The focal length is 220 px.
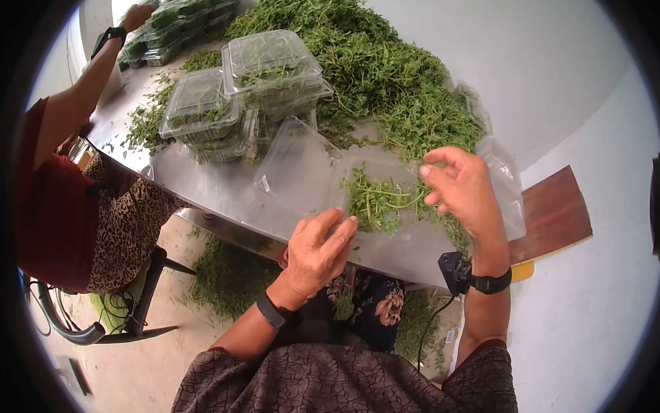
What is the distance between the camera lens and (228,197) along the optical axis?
11.83 inches

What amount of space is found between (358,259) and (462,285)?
0.505 feet

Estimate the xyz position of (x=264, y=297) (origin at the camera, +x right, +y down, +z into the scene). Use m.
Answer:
(-0.098, 0.134, 0.287)

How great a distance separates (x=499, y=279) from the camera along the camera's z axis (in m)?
0.19

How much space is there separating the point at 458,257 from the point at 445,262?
0.02 meters

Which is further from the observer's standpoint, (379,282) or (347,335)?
(379,282)

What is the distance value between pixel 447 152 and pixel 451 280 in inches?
6.43

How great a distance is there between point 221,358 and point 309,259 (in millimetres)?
194

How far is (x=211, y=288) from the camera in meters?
0.80

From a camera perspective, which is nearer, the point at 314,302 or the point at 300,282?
the point at 300,282

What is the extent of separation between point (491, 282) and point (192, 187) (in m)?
0.44

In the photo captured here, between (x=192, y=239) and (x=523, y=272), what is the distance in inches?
61.03

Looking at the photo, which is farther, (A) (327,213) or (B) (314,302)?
(B) (314,302)

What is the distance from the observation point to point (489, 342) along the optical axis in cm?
19.1

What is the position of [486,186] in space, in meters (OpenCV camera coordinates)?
(0.162, -0.021, 0.179)

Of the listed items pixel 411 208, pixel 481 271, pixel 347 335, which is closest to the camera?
pixel 481 271

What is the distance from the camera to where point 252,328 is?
10.23 inches

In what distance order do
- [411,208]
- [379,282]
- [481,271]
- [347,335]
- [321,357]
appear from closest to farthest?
[481,271], [321,357], [411,208], [347,335], [379,282]

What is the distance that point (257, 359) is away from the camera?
0.25 metres

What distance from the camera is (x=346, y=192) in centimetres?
30.4

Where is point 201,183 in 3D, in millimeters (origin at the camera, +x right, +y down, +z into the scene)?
(-203, -36, 295)

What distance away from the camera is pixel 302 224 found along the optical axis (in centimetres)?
28.2

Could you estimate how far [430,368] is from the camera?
0.81m
